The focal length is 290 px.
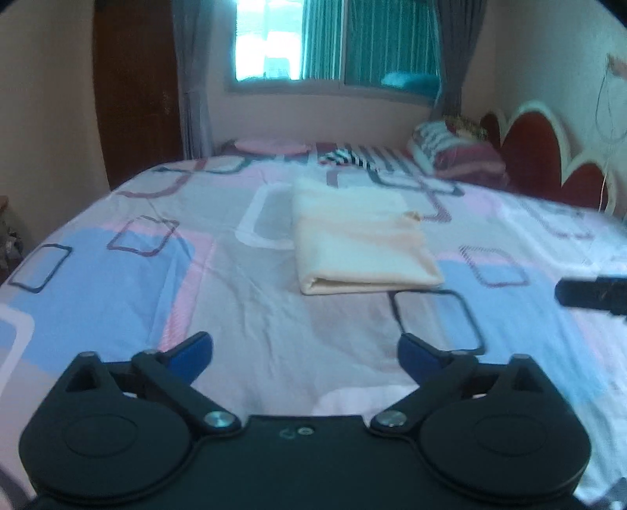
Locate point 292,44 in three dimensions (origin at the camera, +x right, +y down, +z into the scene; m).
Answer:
(-0.102, -1.719, 1.790)

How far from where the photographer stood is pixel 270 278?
384mm

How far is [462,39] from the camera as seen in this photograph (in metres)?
1.472

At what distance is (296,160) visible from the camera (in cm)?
169.4

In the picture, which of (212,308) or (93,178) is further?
(93,178)

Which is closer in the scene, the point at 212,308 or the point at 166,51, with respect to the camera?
the point at 212,308

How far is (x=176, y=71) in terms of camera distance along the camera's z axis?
5.477 feet

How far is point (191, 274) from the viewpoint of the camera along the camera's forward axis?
377 mm

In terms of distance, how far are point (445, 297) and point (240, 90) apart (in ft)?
7.064

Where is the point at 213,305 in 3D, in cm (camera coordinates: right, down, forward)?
(-11.1, 4.7, 33.7)

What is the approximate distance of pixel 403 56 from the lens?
5.864 ft

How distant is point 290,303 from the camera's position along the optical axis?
13.76 inches

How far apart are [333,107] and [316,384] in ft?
6.993

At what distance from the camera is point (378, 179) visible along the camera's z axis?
0.697m

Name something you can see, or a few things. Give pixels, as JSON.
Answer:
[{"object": "cream folded cotton garment", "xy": [363, 247]}]

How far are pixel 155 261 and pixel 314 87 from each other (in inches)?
79.12

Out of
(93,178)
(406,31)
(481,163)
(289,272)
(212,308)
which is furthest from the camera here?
(93,178)

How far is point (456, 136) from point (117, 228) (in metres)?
1.821
